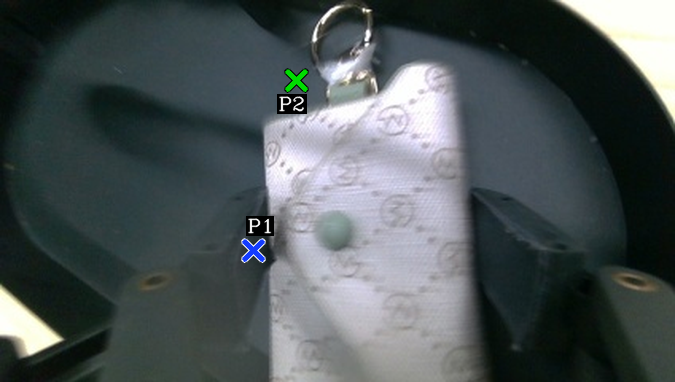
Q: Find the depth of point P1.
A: I'd say 7.9 cm.
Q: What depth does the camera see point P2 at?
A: The depth is 13.5 cm.
